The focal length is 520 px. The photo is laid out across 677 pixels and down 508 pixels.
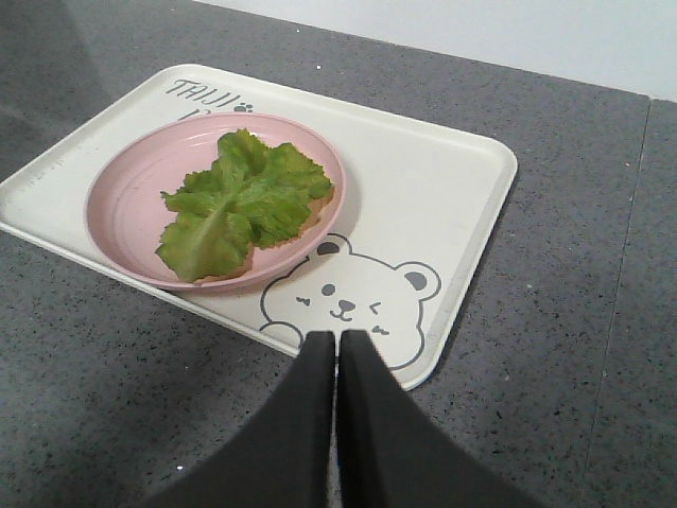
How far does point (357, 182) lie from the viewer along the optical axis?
44.8cm

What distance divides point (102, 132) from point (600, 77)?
0.502 m

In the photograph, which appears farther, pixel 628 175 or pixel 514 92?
pixel 514 92

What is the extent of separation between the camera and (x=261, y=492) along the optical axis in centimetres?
6.1

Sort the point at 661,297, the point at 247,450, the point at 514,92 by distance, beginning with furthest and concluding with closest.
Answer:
1. the point at 514,92
2. the point at 661,297
3. the point at 247,450

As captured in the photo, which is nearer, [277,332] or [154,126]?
[277,332]

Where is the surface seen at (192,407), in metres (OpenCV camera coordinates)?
(-0.086, 0.091, 0.317)

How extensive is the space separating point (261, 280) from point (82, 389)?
0.126 metres

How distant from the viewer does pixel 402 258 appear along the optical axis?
15.38 inches

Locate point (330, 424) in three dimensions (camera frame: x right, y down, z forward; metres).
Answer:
(-0.001, 0.029, 0.091)

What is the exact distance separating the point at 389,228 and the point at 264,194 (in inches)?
3.96

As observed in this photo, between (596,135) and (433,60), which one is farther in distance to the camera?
(433,60)

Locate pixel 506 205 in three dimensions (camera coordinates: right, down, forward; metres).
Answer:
(0.137, -0.040, 0.429)

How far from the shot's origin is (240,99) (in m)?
0.539

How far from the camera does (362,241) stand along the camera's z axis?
0.402m

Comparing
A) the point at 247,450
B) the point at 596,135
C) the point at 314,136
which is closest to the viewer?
the point at 247,450

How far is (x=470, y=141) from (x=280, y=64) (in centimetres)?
24.8

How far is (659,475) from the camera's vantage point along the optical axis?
28.8 cm

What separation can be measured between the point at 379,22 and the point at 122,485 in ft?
1.765

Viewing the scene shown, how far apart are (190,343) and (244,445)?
289 mm

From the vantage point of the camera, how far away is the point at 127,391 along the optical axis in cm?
32.5

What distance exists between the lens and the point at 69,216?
425 millimetres

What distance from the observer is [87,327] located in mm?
356
